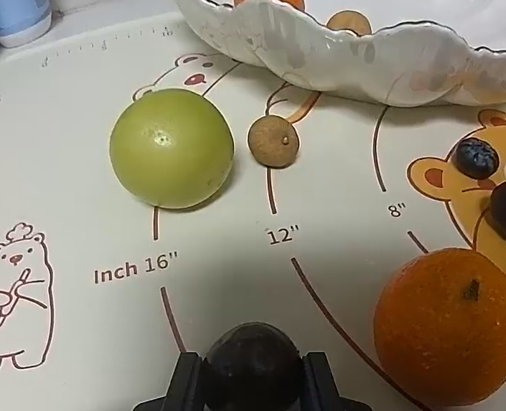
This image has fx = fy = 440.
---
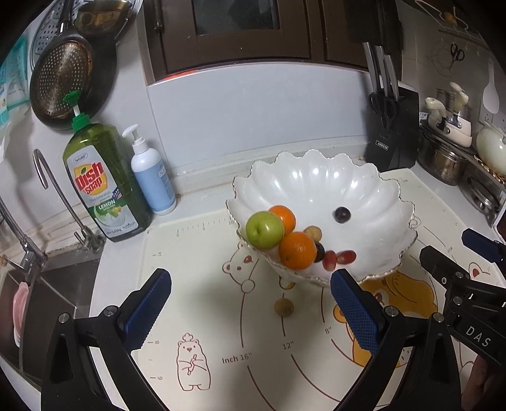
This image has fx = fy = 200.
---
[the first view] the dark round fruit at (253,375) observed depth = 10.3 centimeters.
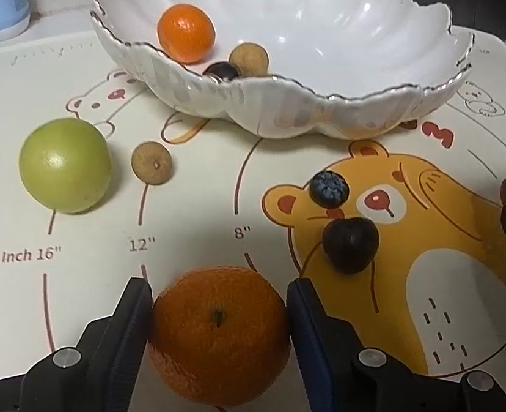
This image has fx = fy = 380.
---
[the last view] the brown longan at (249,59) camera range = 24.6 centimeters.
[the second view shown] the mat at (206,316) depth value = 21.6 centimeters.
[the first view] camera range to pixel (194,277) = 16.0 centimeters.
